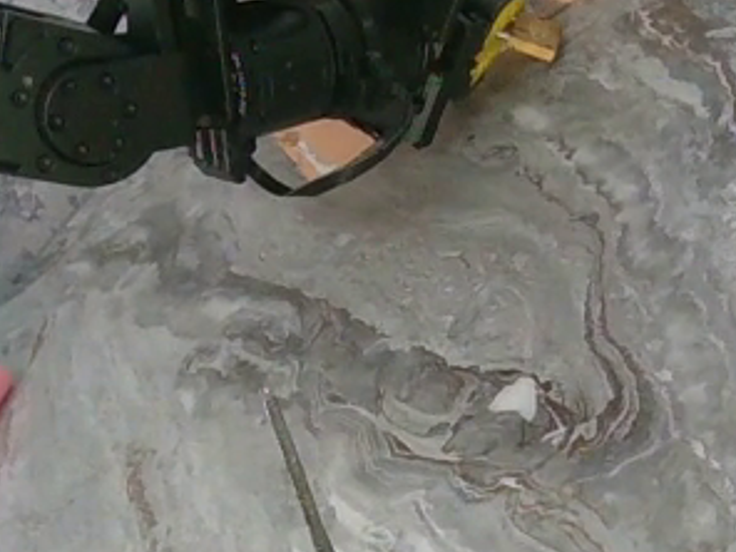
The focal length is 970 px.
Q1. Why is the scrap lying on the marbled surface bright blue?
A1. The scrap on the marbled surface is white, not blue.

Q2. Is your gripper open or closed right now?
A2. I can't tell from this view

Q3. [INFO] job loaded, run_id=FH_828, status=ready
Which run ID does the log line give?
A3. The log line gives the run ID FH_828.

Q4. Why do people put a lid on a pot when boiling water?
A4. A lid traps heat and steam, so the water boils faster.

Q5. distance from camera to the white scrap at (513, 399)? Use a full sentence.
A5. The scene depth at the white scrap at (513, 399) is 363 millimetres.

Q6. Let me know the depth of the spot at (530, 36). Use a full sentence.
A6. From the look of it, the spot at (530, 36) is 503 millimetres from the camera.

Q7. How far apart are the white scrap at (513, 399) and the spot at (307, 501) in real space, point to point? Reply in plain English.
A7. Straight-line distance, the white scrap at (513, 399) to the spot at (307, 501): 93 millimetres.

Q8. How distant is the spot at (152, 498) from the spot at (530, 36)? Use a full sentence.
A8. In the real scene, the spot at (530, 36) and the spot at (152, 498) are separated by 298 millimetres, point to point.

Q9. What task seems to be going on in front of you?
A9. It's not clear, but I seem to be working over a grey marbled surface with a few small items on it.

